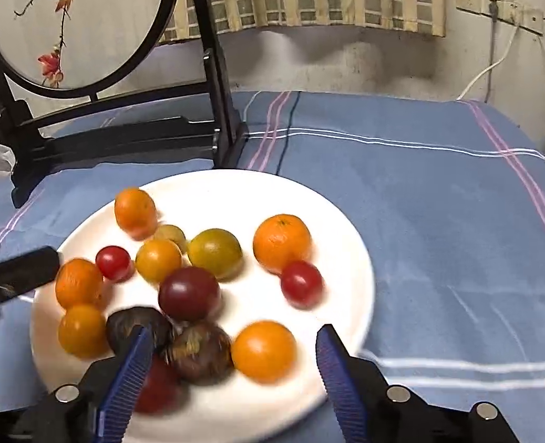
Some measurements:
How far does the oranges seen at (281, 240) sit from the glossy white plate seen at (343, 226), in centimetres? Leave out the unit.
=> 5.2
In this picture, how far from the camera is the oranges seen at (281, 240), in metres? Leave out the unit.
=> 0.231
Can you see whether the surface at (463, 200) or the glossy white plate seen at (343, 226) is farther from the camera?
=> surface at (463, 200)
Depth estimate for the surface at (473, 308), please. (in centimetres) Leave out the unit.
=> 20.7
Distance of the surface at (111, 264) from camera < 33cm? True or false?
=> true
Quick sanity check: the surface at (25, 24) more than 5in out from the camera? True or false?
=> true
